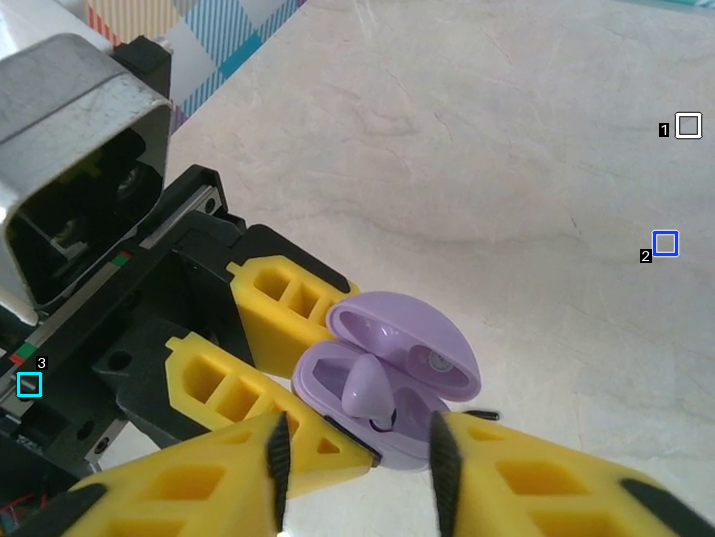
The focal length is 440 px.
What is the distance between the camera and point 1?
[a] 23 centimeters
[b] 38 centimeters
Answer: [b] 38 centimeters
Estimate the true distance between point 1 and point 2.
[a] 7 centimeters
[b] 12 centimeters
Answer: [b] 12 centimeters
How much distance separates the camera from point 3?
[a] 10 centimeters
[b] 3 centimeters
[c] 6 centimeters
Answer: [a] 10 centimeters
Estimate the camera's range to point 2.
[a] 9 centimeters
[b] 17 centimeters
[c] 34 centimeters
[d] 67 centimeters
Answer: [c] 34 centimeters
